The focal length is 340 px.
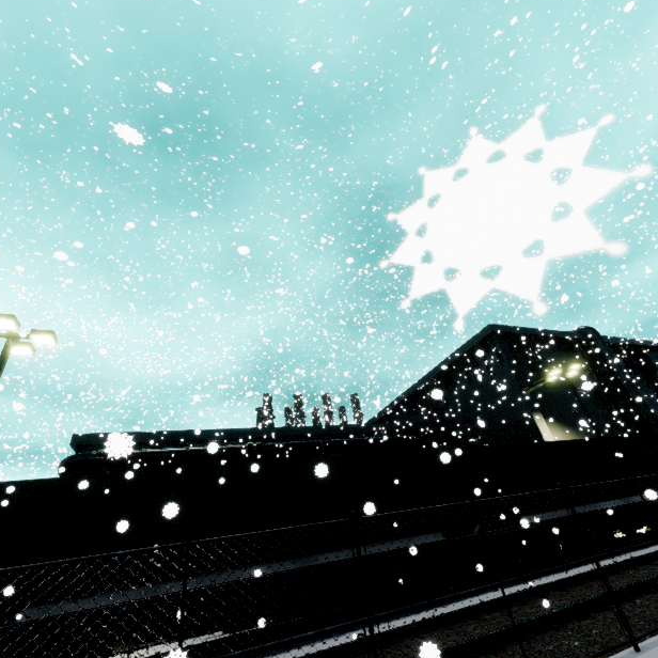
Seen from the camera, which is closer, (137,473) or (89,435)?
(137,473)

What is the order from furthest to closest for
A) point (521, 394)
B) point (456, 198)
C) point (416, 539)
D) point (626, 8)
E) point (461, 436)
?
1. point (461, 436)
2. point (521, 394)
3. point (416, 539)
4. point (626, 8)
5. point (456, 198)

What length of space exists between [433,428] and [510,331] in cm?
1160

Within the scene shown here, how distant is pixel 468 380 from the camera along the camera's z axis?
3209 centimetres

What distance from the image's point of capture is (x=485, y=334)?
95.6ft

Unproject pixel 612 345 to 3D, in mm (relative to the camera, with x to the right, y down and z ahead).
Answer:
(29605, 1671, 35079)

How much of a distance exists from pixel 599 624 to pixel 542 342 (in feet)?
99.8

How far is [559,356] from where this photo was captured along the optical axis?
3145 cm

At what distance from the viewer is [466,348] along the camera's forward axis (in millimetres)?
31102

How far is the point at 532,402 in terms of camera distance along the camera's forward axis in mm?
26016

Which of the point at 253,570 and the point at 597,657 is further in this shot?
the point at 253,570

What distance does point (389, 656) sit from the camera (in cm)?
617

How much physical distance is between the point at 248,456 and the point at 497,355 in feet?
70.9

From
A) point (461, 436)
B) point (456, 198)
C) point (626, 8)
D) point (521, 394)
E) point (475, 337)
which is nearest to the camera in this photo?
point (456, 198)

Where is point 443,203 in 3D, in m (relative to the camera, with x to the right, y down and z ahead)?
(0.07, -0.08, 0.21)

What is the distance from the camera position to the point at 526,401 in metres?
25.9

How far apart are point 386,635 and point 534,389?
2614 centimetres

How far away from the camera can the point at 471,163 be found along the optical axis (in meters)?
0.21

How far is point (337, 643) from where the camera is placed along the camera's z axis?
768cm

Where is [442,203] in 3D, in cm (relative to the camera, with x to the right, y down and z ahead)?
(7, -8, 21)

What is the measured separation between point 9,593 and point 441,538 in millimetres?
9856

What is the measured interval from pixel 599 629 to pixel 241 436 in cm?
2395

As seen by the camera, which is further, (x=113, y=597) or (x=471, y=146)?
(x=113, y=597)
